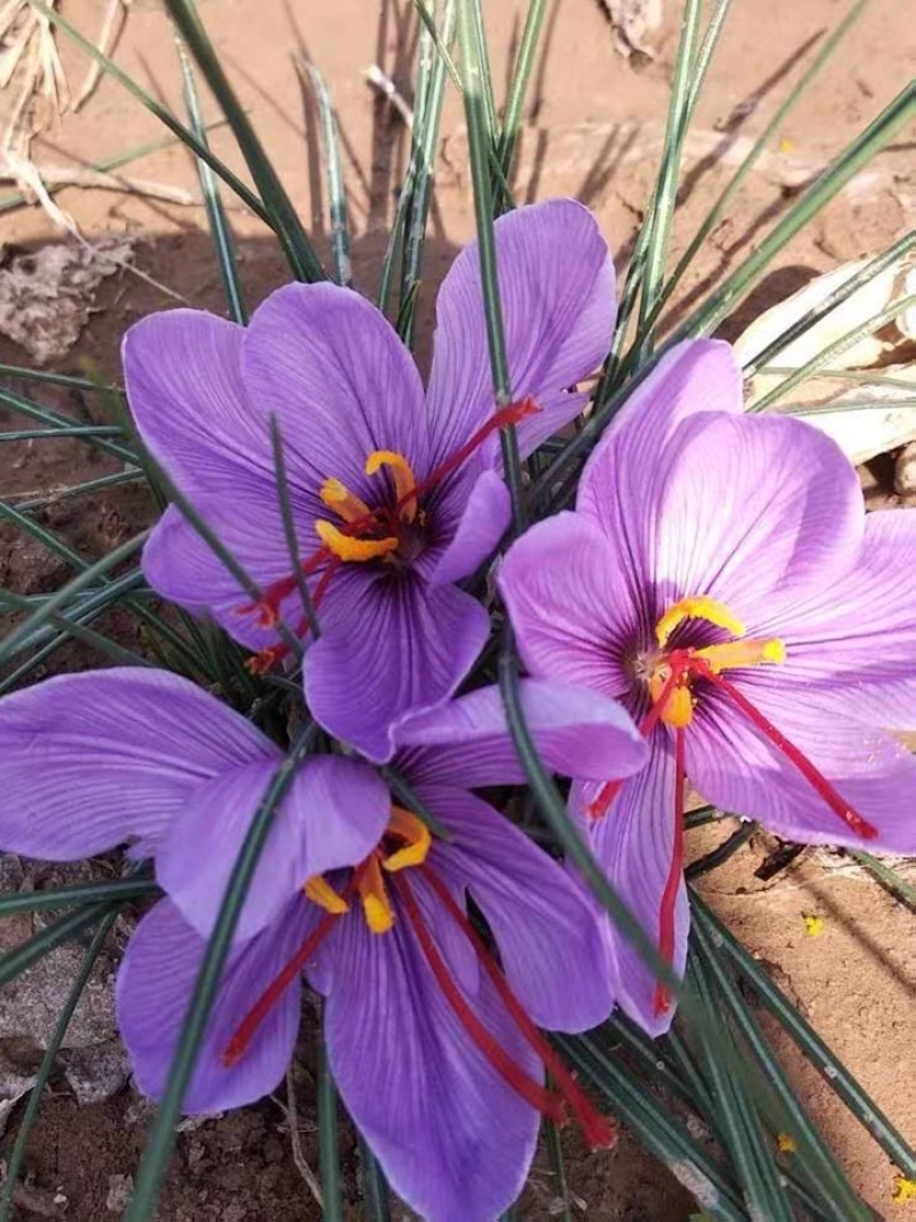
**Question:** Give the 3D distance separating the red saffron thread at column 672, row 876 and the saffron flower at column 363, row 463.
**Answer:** 5.5 cm

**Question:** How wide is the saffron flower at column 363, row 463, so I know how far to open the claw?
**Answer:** 5.5 cm

